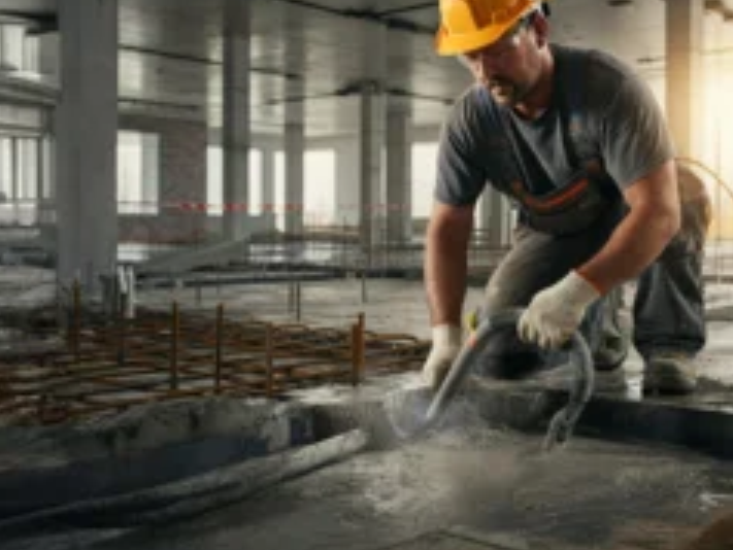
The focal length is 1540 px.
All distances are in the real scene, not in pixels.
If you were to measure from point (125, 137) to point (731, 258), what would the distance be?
1031 inches

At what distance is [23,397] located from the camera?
19.9 feet

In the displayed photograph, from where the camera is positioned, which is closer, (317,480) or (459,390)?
(317,480)

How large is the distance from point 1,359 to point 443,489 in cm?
451

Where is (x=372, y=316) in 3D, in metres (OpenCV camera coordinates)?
(0.06, 0.34, 12.49)

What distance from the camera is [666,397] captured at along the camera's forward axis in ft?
18.1

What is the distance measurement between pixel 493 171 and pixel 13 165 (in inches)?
1604

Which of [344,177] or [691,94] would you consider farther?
[344,177]

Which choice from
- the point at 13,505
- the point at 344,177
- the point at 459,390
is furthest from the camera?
the point at 344,177

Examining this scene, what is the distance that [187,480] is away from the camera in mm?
3824

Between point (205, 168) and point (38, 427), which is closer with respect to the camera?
point (38, 427)

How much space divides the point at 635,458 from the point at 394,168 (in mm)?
29815

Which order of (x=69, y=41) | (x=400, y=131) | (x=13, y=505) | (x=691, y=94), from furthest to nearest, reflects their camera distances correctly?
(x=400, y=131), (x=691, y=94), (x=69, y=41), (x=13, y=505)

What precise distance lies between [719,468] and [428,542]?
1.42 meters

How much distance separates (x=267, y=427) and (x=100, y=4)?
29.7ft

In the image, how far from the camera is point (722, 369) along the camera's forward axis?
24.9 feet

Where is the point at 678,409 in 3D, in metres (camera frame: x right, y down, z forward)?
(1.01, 0.43, 4.92)

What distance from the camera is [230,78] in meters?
25.2

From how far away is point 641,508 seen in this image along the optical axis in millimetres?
3901

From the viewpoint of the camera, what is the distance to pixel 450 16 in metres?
4.32

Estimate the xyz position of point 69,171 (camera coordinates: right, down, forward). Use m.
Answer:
(-2.46, -0.87, 12.95)

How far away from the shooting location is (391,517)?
3.71 m

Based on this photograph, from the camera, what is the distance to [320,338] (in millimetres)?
8739
